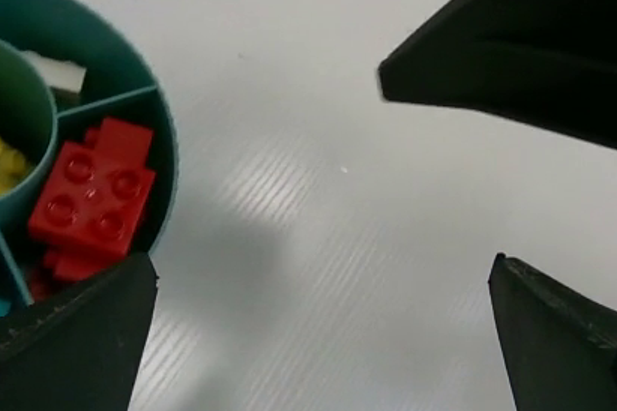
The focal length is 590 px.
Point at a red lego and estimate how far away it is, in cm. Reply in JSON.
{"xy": [89, 210], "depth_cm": 19.6}
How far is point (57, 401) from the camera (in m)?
0.100
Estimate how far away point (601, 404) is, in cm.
8.6
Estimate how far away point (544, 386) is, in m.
0.110
